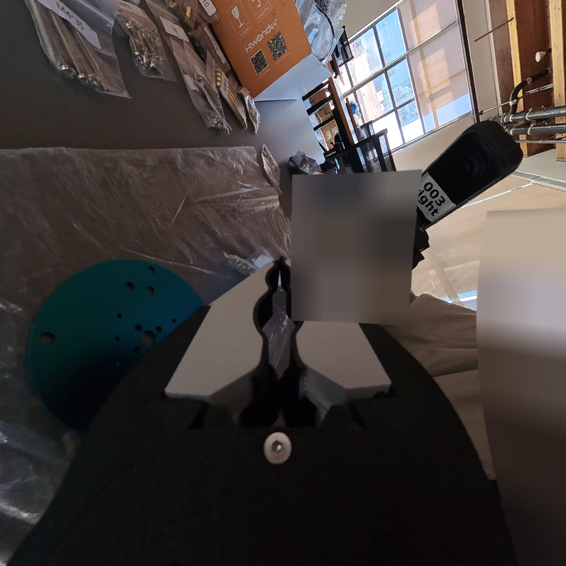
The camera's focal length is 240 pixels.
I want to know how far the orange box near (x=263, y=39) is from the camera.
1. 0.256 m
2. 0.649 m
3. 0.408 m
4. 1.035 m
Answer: 1
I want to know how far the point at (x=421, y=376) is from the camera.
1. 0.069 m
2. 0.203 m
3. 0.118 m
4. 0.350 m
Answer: 1
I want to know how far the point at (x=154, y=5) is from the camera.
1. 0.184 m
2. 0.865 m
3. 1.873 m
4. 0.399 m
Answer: 1
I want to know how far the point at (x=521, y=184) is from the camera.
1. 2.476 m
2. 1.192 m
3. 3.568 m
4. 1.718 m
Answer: 3
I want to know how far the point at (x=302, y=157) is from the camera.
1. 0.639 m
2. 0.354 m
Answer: 2
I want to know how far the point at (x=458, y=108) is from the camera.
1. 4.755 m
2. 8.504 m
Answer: 1
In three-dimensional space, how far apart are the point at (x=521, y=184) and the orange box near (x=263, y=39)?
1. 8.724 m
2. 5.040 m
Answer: 2
